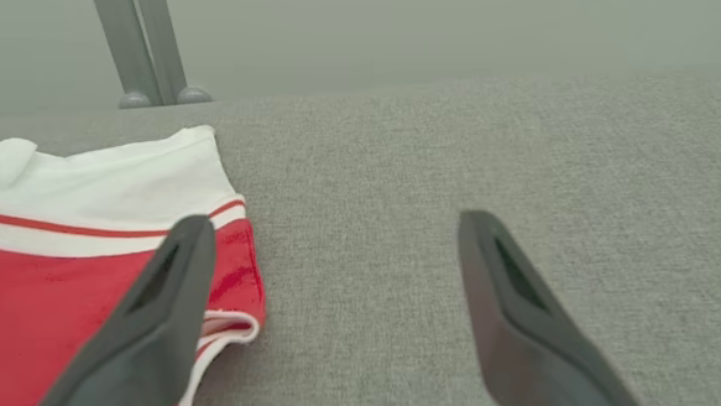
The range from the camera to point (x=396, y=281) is 24 cm.
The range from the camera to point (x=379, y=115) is 36 cm.
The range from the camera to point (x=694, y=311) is 22 cm.
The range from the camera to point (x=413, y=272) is 24 cm.
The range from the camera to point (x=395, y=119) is 35 cm.
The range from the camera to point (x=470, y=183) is 29 cm.
